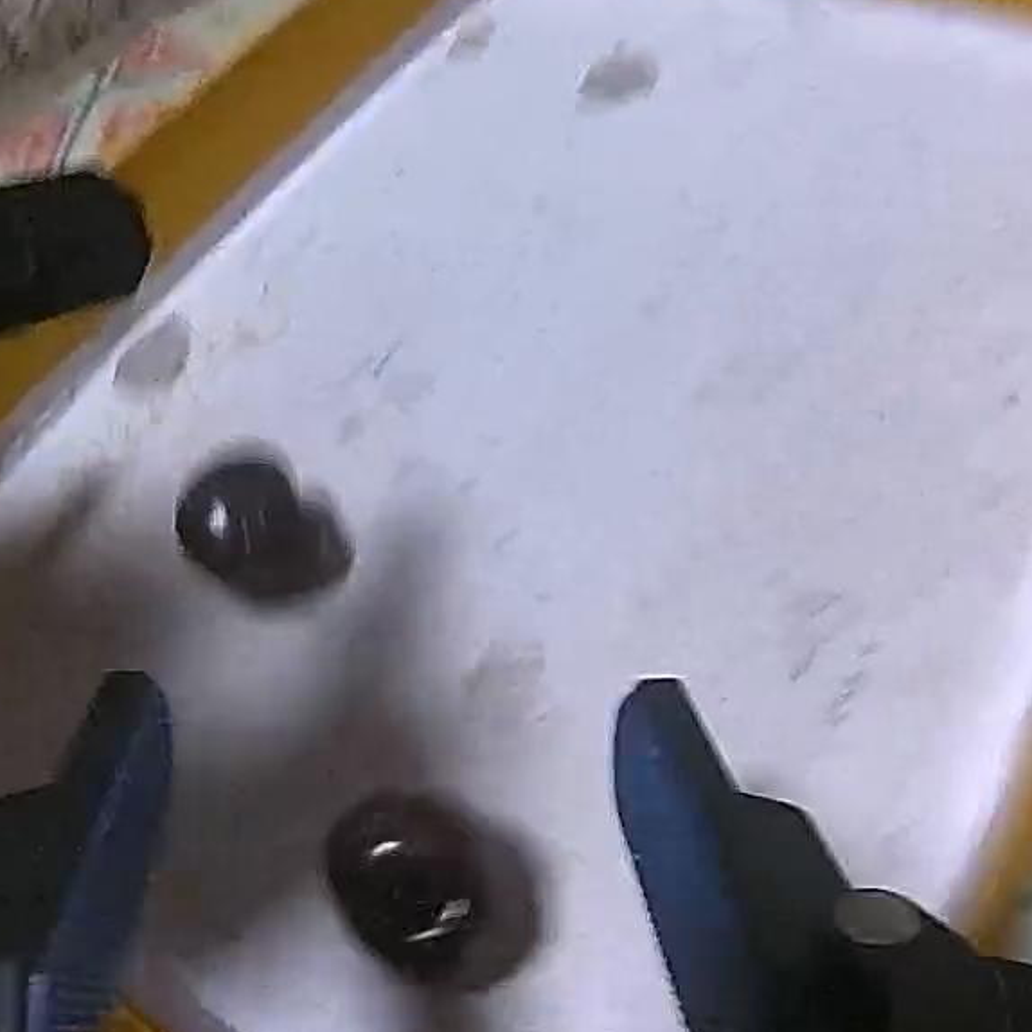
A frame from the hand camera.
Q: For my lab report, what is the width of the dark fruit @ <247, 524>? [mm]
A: I'd put it at 22 mm.
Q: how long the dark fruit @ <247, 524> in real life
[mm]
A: It comes to about 32 mm.
